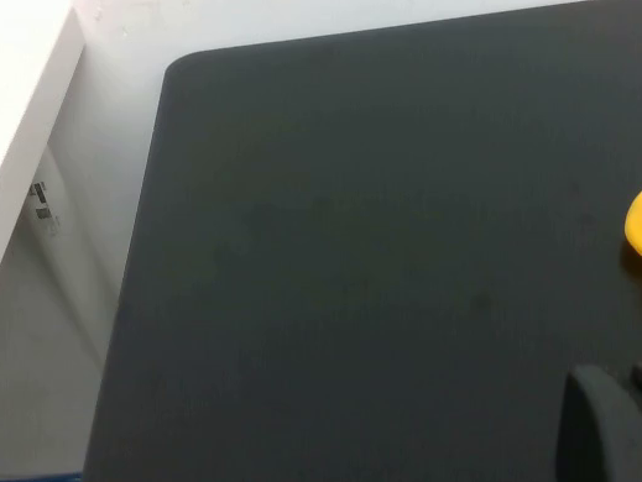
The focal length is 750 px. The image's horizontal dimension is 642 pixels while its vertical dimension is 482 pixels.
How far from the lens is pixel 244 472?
0.343m

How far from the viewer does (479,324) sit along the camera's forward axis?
1.292ft

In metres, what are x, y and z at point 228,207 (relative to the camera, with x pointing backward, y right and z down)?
(-0.492, -0.061, -0.022)

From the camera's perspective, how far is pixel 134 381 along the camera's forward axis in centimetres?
38.9

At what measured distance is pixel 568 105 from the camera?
54.3 centimetres

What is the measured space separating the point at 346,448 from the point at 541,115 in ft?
0.992

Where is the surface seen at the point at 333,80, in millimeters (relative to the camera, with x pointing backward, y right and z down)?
(-606, 10, -130)

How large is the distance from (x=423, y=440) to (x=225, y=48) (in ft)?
1.433

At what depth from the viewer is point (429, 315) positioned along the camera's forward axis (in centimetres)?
40.2

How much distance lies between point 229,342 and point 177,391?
0.124ft

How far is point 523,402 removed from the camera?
35.5 cm

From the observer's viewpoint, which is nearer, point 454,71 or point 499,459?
point 499,459

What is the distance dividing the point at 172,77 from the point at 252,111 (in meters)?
0.100

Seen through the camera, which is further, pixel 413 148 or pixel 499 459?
pixel 413 148

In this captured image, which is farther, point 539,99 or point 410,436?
point 539,99

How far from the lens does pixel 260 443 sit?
354 mm

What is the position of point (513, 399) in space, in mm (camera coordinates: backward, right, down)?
(-357, 91, 75)

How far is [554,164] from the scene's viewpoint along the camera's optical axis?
1.610 ft

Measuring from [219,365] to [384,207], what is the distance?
15.2cm

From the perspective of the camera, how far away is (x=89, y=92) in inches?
27.14

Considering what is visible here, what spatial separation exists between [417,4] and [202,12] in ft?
0.614
